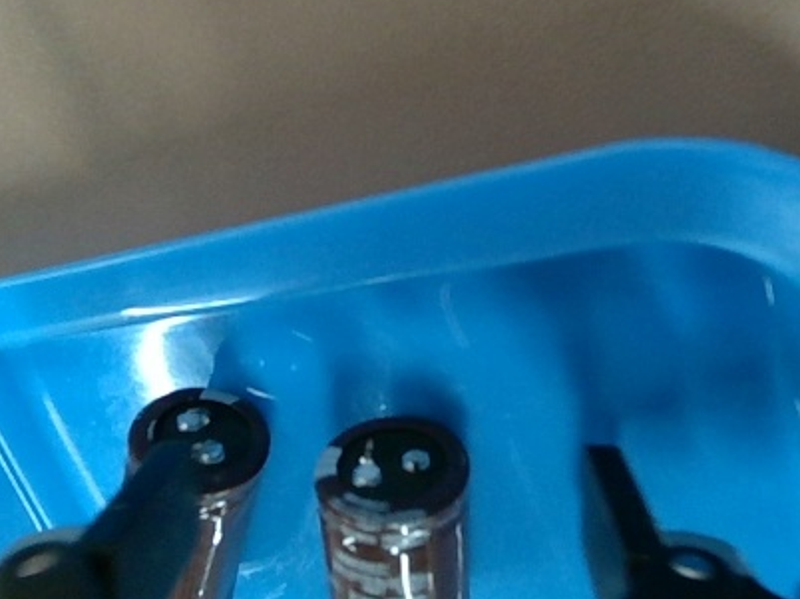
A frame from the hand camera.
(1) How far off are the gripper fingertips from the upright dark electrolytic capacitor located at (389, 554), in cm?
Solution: Roughly 2.6 centimetres.
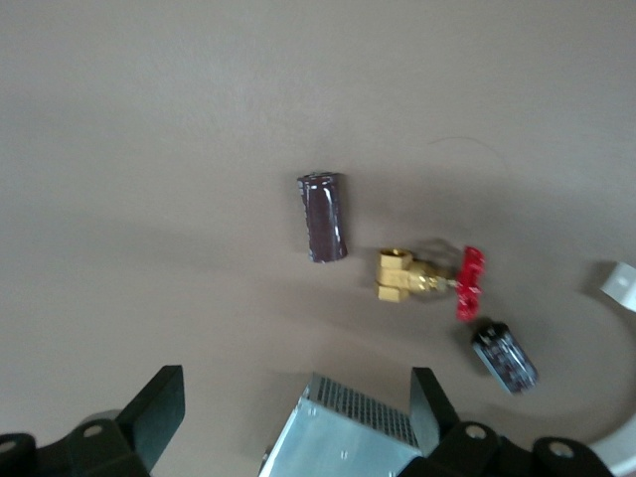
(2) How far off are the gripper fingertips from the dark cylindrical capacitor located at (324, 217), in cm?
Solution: Roughly 13.5 centimetres.
